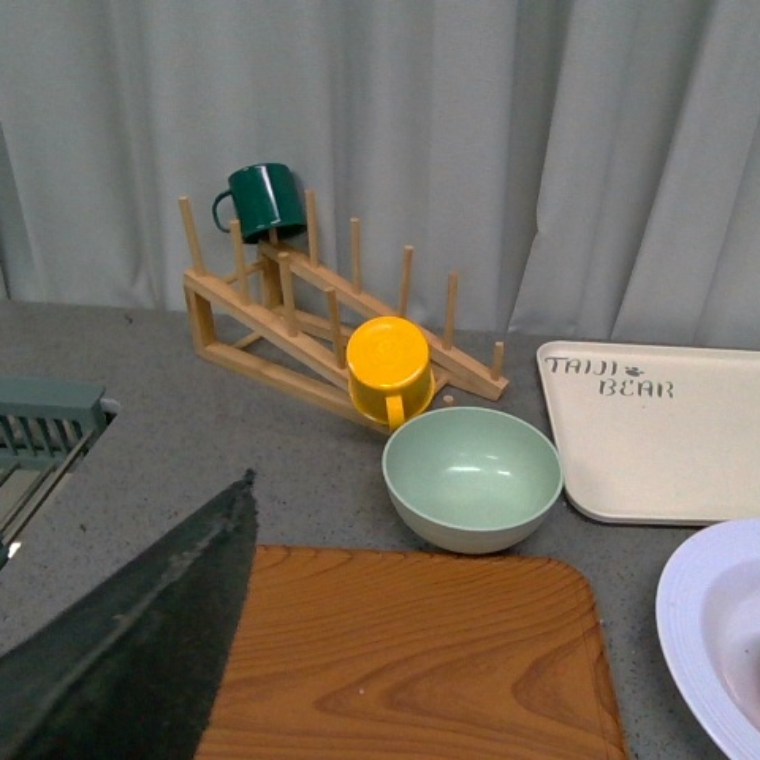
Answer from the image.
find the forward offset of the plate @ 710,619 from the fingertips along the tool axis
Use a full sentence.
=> The forward distance from the fingertips along the gripper's axis to the plate @ 710,619 is 8.1 inches.
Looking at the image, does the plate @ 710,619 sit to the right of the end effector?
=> yes
